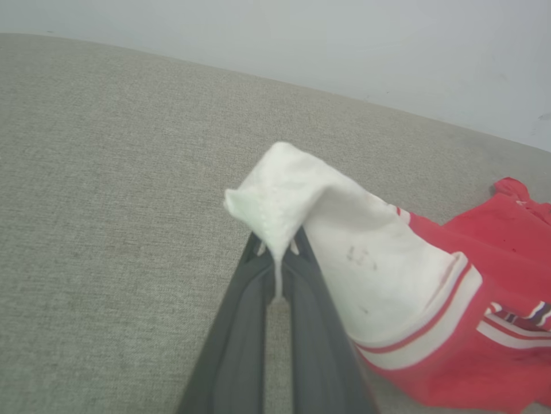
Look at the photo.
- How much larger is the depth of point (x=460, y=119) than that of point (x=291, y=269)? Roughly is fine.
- Roughly 0.57 m
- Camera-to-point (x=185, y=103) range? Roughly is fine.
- Roughly 0.30 m
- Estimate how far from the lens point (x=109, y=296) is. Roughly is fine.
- Roughly 0.16 m
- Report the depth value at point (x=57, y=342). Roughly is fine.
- Roughly 0.14 m
